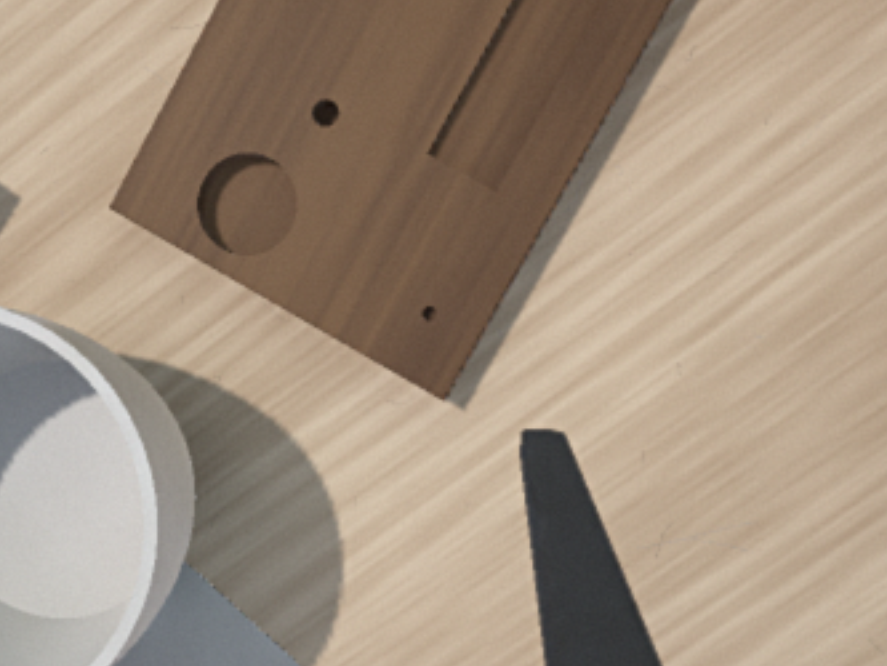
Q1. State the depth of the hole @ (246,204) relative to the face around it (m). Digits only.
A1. 0.007

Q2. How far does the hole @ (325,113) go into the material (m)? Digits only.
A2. 0.008

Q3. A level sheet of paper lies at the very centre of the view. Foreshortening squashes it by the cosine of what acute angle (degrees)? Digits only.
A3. 6

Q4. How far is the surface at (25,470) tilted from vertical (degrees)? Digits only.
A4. 90

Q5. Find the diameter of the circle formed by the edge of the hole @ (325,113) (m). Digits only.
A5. 0.008

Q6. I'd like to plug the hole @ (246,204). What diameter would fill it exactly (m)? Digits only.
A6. 0.029

